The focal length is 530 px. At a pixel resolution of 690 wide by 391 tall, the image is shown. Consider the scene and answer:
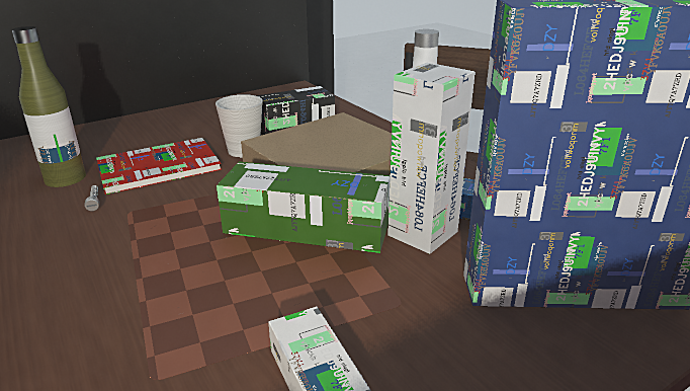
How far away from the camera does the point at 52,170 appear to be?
78.0 cm

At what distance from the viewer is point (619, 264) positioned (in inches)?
20.79

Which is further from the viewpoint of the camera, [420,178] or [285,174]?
[285,174]

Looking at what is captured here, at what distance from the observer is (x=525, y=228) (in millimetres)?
510

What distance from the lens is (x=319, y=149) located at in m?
0.82

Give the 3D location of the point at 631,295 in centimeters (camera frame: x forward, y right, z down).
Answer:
(54.6, 28.9, 10.0)

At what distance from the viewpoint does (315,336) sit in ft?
1.53

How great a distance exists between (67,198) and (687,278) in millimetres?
782

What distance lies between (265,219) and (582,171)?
35.9 centimetres

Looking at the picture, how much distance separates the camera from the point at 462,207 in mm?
701

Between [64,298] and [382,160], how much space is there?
44.9 centimetres

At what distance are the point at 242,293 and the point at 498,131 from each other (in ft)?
1.03

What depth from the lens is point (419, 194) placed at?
614mm

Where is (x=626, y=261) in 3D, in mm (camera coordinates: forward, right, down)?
(526, 274, 64)

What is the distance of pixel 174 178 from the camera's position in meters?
0.81

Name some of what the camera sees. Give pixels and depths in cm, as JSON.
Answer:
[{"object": "box", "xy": [428, 153], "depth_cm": 58.3}, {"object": "book", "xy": [156, 165], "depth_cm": 83.1}, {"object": "cup", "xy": [239, 120], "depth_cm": 84.3}]

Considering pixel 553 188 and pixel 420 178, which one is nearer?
pixel 553 188
